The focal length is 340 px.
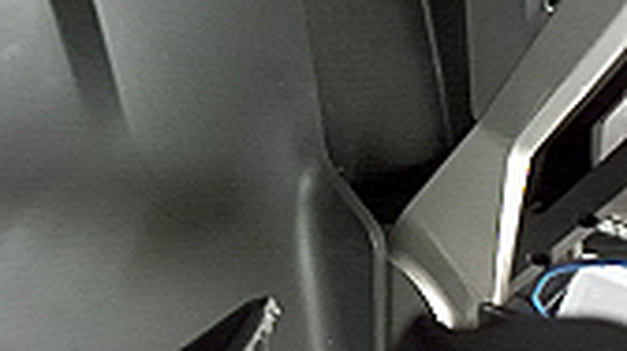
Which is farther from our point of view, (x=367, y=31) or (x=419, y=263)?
(x=367, y=31)

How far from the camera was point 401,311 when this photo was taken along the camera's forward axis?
8.90 inches

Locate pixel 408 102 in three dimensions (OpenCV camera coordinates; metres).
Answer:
(0.098, -0.081, 0.330)

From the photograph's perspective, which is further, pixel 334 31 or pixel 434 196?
pixel 334 31

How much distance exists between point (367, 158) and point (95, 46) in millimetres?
215

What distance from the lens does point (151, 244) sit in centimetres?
17.8

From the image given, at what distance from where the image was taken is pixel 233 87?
0.195 m

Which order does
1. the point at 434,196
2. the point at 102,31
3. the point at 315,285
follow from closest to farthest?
1. the point at 102,31
2. the point at 434,196
3. the point at 315,285

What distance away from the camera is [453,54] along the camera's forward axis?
334 mm

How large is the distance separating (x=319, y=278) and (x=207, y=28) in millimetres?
172

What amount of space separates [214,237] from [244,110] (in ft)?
0.254

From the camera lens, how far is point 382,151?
313 mm

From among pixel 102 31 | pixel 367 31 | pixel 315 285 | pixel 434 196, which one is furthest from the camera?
pixel 367 31

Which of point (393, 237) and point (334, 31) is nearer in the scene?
point (393, 237)

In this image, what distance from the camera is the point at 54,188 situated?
0.152 m

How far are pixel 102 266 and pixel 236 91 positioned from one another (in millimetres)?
117

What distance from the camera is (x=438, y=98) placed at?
1.143 feet

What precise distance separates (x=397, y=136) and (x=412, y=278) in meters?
0.156

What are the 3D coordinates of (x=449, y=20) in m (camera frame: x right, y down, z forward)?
(0.138, -0.161, 0.326)

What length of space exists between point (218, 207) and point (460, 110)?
0.280 meters

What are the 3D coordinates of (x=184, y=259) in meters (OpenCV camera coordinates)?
(-0.070, 0.042, 0.188)

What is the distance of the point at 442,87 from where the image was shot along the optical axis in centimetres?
34.5

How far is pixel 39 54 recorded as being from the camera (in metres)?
0.145
